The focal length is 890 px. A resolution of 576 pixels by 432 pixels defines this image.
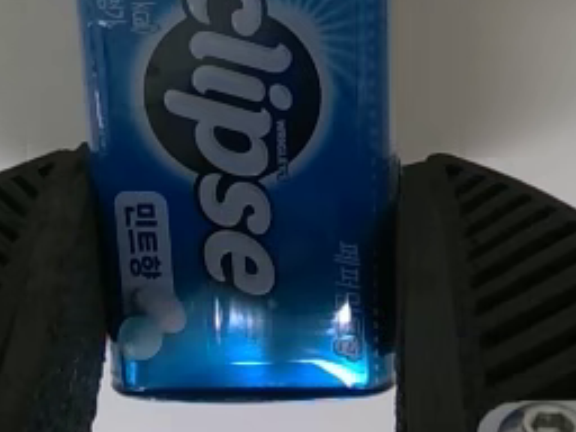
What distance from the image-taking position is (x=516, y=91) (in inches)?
5.86

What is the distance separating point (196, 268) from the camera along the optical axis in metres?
0.11

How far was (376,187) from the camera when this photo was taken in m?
0.11

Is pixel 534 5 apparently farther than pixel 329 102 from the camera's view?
Yes

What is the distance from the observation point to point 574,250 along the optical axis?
0.09 m

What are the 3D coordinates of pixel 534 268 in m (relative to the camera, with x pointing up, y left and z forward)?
(-0.005, -0.025, 0.092)

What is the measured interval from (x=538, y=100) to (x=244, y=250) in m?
0.07

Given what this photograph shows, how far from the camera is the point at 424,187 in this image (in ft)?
0.36

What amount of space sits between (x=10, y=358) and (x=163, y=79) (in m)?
0.04

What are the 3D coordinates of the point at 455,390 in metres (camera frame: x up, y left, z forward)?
(-0.015, -0.014, 0.077)

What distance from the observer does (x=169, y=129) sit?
0.342 ft

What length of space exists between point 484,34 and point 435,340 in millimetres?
79

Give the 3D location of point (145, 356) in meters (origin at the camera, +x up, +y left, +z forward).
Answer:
(-0.017, 0.018, 0.113)

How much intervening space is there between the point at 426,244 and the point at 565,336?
0.02m

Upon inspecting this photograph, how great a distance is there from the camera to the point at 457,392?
76 millimetres

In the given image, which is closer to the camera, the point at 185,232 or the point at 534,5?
the point at 185,232

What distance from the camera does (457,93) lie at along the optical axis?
149 mm

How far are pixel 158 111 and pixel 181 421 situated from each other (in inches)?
3.04

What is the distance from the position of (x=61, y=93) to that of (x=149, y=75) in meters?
0.05

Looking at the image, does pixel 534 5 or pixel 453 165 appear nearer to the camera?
pixel 453 165

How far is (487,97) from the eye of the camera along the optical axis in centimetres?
14.9
